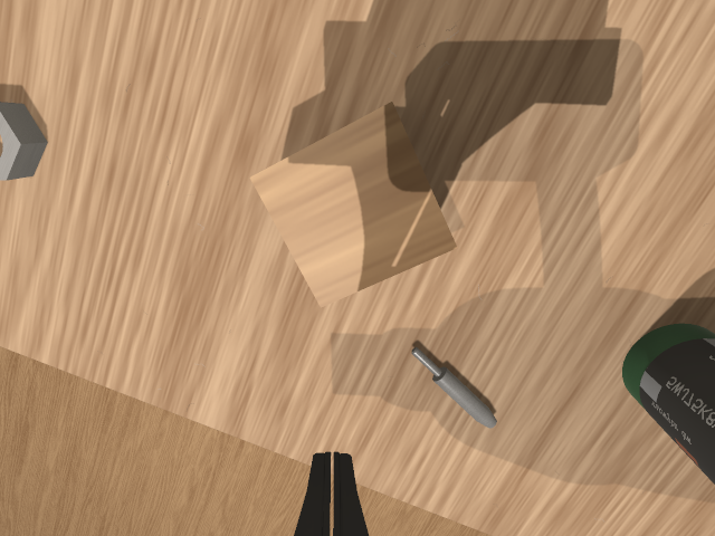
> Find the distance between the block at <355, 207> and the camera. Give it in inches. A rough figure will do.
6
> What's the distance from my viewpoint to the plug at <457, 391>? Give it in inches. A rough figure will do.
9
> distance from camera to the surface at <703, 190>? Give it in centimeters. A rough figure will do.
20
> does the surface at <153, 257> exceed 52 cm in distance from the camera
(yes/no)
no
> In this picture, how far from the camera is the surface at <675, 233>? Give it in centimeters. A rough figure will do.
20
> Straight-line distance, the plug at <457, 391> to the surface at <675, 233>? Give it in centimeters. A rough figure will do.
11
